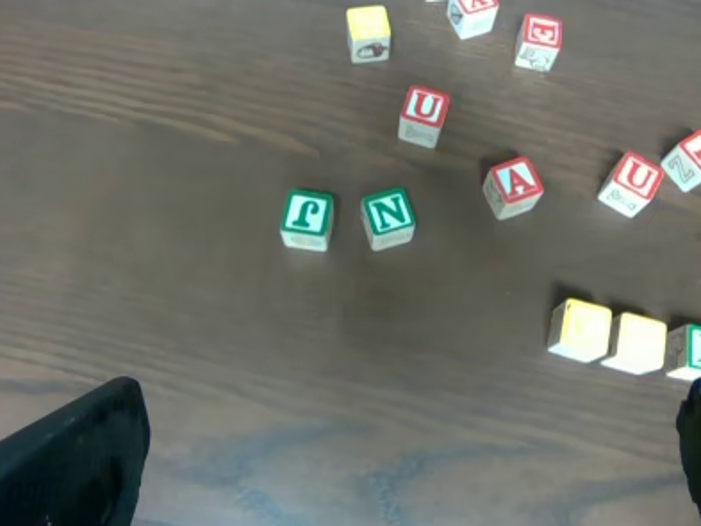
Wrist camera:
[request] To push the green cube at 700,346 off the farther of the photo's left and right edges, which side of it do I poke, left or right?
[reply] right
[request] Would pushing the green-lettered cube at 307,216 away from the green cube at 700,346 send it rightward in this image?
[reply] no
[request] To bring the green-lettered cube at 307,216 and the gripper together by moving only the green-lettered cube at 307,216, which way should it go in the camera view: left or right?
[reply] right
